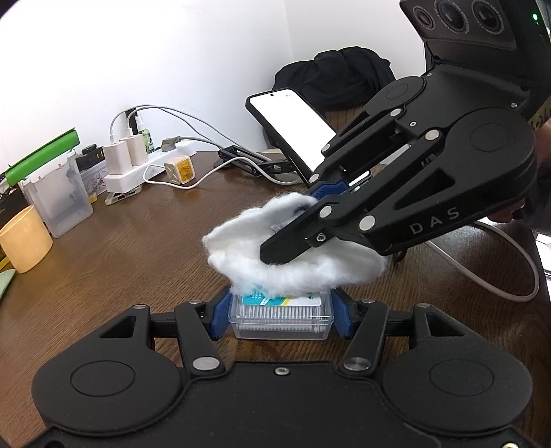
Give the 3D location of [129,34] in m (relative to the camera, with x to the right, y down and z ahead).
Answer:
(-0.422, -0.548, 0.465)

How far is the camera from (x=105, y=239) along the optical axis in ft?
0.988

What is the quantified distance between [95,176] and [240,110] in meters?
0.623

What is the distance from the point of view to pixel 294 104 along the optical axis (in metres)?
0.298

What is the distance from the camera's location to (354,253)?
13.4 cm

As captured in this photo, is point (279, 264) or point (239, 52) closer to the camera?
point (279, 264)

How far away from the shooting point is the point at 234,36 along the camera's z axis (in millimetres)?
780

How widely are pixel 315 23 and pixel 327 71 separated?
46.5 cm

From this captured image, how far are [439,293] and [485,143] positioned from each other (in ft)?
0.416

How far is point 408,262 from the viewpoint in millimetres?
199

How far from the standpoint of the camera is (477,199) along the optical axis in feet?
0.247

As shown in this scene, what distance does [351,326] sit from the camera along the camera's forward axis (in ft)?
0.322

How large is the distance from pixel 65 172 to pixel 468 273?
56.0 centimetres

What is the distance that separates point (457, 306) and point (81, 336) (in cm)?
30.5

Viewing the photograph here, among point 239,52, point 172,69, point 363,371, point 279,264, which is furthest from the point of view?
point 239,52

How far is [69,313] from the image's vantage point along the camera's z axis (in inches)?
7.42

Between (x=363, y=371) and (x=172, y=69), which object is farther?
(x=172, y=69)

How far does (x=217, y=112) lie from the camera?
82.3 centimetres

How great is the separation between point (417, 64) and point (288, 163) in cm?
110.0

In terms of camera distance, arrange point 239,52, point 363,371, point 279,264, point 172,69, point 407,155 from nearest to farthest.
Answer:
point 363,371, point 407,155, point 279,264, point 172,69, point 239,52

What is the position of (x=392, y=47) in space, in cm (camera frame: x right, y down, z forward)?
(53.0, -89.4, 93.7)

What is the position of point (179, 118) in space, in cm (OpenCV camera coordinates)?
(-31.1, -35.0, 70.1)

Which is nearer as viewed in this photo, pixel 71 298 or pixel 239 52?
pixel 71 298
